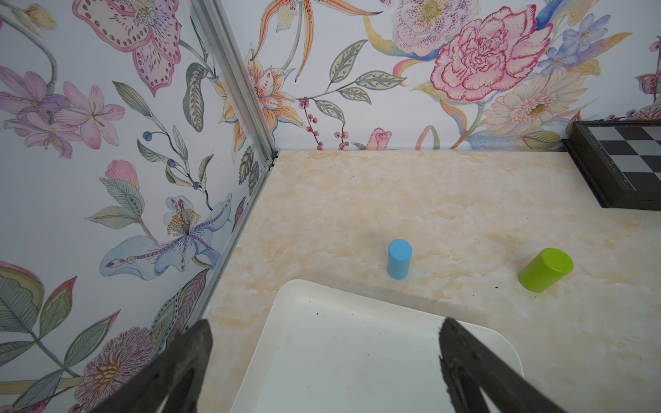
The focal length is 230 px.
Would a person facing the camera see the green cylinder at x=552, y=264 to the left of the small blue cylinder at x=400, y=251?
Yes.

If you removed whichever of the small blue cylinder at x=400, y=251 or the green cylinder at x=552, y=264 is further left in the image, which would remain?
The green cylinder.

